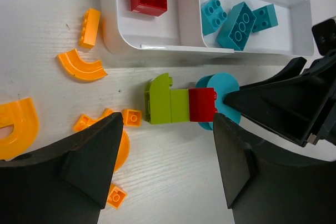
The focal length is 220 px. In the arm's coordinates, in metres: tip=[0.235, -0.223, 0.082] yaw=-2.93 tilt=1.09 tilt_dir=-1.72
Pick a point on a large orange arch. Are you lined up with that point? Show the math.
Large orange arch: at (16, 124)
Going straight down, the gripper lands at: (131, 116)
Error right in the picture ~ -0.089 m
Error up in the picture ~ -0.004 m
Picture right, in the arm's axes = (cos(yaw), sin(yaw)) = (cos(-2.93), sin(-2.93)) = (-0.978, -0.210)
Picture up, in the arm's axes = (-sin(yaw), cos(yaw)) = (0.210, -0.978)
Move = error right * picture right + error up * picture up = -0.089 * (-0.978, -0.210) + (-0.004) * (0.210, -0.978) = (0.086, 0.023) m
Target = tip + move = (0.235, -0.223) + (0.086, 0.023) = (0.321, -0.200) m
Length of the move = sqrt(0.086**2 + 0.023**2) = 0.089 m
Lined up (within 0.02 m)? 0.089 >= 0.02, so no
